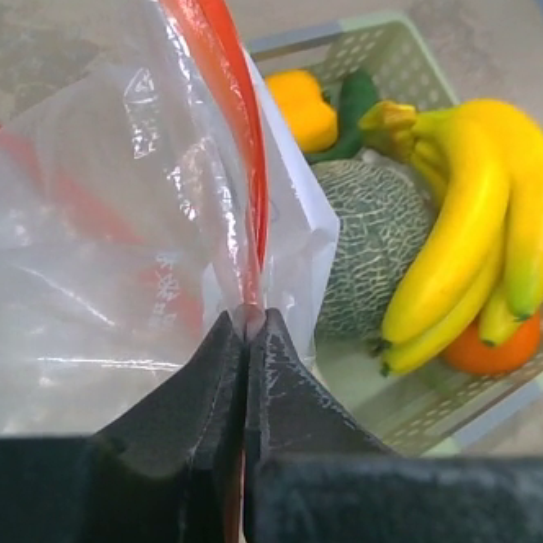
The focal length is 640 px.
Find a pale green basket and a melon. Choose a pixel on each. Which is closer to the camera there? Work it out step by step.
Pale green basket: pixel (435, 409), depth ≈ 45.0 cm
Melon: pixel (385, 216), depth ≈ 37.4 cm
Compare the depths: 37.4 < 45.0
Answer: melon
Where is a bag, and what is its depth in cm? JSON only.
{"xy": [22, 283], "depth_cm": 40.8}
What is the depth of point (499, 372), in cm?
44.9
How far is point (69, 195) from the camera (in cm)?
43.7
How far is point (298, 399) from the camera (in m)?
0.090
